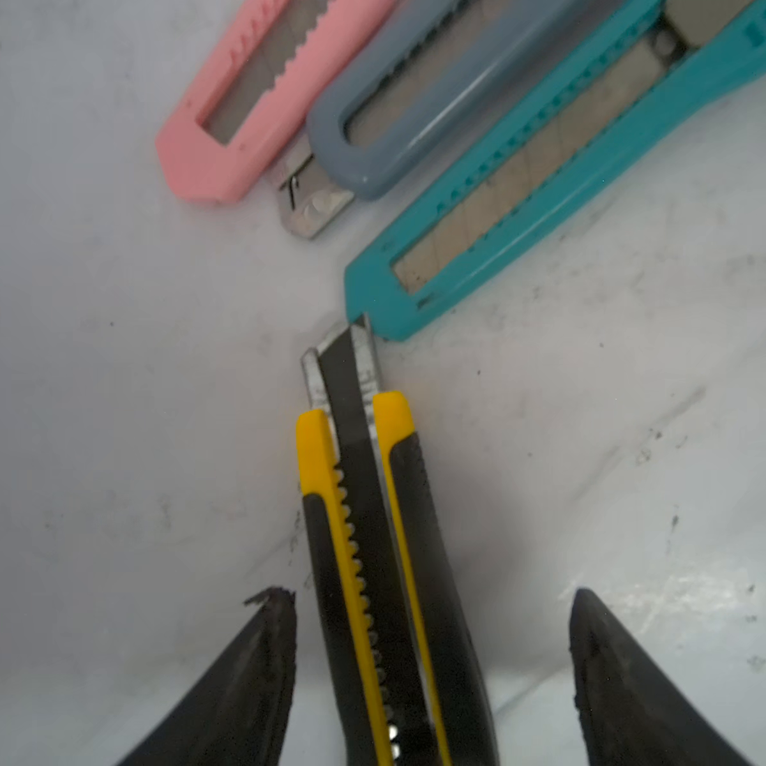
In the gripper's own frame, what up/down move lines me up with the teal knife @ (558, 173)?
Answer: up 8.2 cm
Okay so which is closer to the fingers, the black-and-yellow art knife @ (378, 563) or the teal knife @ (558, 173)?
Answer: the black-and-yellow art knife
